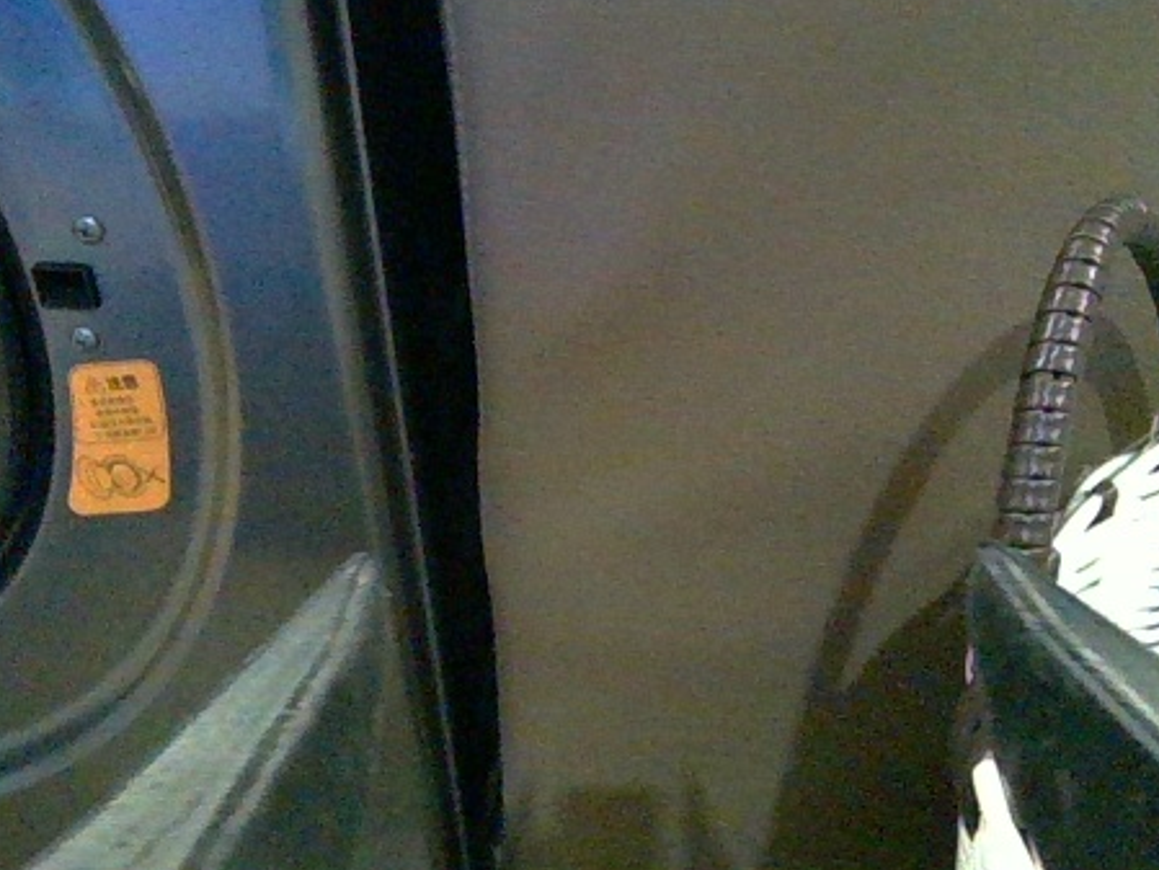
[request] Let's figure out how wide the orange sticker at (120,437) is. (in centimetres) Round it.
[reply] I'd say 3 centimetres.
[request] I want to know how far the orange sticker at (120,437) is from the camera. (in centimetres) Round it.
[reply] Somewhere near 32 centimetres.
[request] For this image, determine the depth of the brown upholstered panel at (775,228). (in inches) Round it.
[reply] Its depth is about 11 inches.
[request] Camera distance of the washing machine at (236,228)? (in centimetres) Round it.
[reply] The camera is 28 centimetres from the washing machine at (236,228).
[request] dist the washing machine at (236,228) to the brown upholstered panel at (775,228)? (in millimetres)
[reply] roughly 149 millimetres
